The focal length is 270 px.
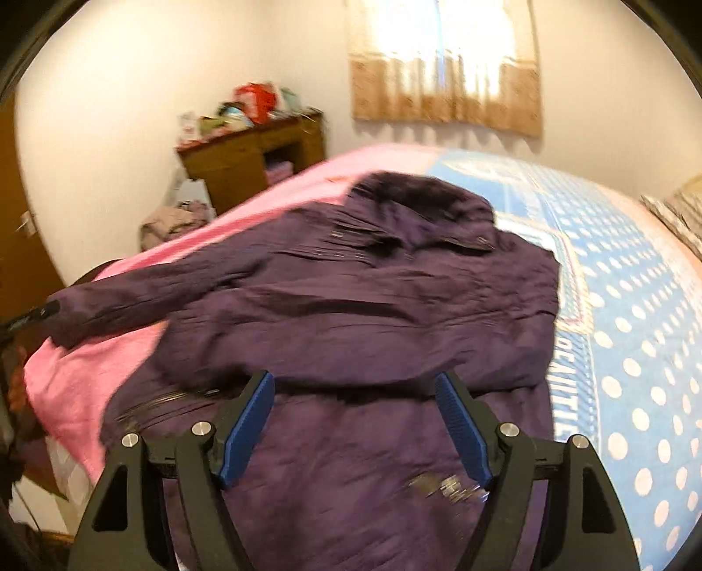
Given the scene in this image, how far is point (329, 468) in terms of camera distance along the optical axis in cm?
15.0

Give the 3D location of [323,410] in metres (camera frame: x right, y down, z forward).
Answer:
(-0.021, 0.078, 0.185)

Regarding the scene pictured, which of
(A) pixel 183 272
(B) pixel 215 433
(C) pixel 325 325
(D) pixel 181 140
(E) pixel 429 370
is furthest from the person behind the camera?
(D) pixel 181 140

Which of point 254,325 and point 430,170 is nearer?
point 254,325

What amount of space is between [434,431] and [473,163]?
1.005 metres

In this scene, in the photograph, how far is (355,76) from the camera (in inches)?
61.98

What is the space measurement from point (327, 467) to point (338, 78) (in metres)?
2.487

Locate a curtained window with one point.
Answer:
[448,66]

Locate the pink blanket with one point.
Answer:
[66,382]

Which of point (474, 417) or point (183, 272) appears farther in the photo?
point (183, 272)

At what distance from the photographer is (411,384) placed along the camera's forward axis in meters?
0.192

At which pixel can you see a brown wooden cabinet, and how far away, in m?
(246,163), 1.486 m

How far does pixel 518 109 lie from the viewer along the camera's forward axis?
4.043 ft

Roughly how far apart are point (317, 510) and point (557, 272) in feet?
1.158

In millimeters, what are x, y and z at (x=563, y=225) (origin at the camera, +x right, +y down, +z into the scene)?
(446, -162, 430)

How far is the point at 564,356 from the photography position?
21.5cm

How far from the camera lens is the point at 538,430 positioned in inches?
5.71

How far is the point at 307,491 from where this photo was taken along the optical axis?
0.448ft

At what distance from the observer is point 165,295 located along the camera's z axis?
0.309 meters

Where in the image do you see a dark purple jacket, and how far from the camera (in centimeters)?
[351, 308], 25.1 centimeters

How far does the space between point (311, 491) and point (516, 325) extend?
0.704 feet
